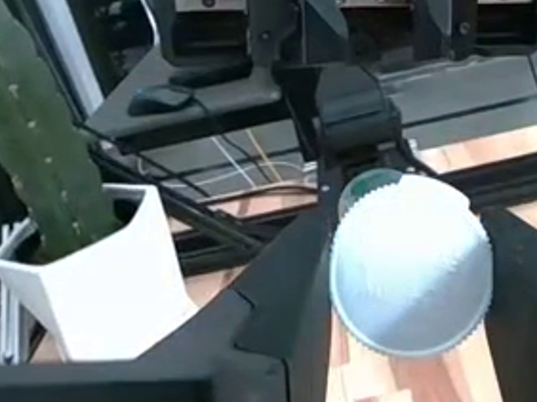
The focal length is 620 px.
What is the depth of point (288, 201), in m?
0.758
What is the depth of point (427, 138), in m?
2.826
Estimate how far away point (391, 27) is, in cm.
28.4
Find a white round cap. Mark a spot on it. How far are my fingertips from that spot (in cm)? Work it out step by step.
Where the fingertips would meet: pixel (413, 233), depth ~ 10.9 cm
White round cap: pixel (410, 265), depth ~ 8.8 cm
Ahead = object depth - fingertip depth = 8.8 - 10.9 = -2.1 cm
Right of the fingertips ~ -0.2 cm
Down from the fingertips ~ 0.1 cm
Distance = sqrt(ahead**2 + right**2 + down**2) = sqrt((-2.1)**2 + (-0.2)**2 + 0.1**2) = 2.1 cm
